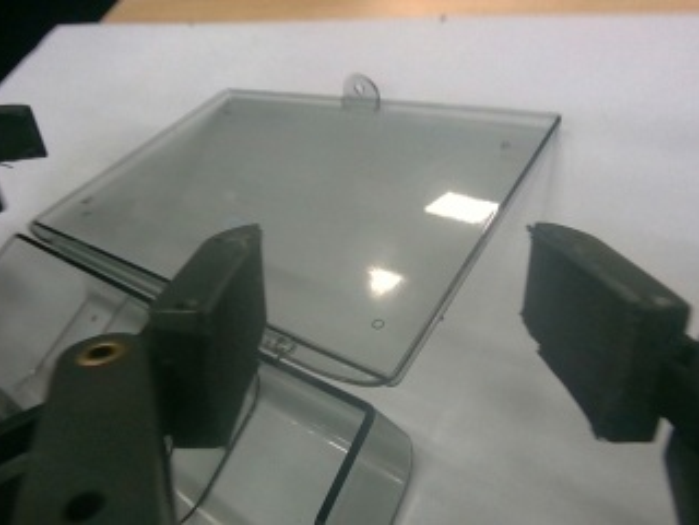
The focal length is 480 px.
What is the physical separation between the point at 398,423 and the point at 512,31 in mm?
177

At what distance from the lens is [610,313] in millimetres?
71

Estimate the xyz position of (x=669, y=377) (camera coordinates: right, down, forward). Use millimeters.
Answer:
(46, 17, 67)

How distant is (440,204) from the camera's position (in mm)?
179

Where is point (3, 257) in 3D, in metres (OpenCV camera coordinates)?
(-0.140, -0.002, 0.195)

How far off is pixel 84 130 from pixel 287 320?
9.41 inches

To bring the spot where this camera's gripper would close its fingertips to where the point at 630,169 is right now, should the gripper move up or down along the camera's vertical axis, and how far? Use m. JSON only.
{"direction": "up", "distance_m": 0.038}

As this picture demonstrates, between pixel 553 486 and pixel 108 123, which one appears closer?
pixel 553 486

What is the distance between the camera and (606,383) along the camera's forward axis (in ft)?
0.24

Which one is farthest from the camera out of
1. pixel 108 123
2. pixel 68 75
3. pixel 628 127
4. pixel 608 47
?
pixel 68 75

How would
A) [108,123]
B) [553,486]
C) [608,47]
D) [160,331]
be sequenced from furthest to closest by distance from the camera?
[108,123], [608,47], [553,486], [160,331]

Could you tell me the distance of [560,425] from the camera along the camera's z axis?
12.7 cm

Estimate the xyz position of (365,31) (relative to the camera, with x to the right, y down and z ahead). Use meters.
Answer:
(0.009, -0.124, 0.254)

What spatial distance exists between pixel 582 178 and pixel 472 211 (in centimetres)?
3.8

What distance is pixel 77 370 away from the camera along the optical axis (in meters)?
0.07

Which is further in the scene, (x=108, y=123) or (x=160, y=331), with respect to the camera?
(x=108, y=123)

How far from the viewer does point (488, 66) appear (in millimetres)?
206

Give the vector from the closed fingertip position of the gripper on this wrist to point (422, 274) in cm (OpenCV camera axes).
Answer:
(1.4, -0.2, 5.6)

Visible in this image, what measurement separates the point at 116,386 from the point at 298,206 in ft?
0.50

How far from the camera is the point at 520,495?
0.403 ft

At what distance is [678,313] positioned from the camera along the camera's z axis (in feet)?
0.21

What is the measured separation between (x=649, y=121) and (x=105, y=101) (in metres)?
0.33

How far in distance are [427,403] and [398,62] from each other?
16.5cm

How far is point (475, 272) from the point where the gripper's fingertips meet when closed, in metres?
0.06

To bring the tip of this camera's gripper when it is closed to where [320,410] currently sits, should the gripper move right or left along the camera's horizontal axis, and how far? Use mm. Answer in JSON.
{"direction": "left", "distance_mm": 21}

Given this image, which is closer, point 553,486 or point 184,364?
point 184,364

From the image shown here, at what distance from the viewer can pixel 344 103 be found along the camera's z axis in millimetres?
231
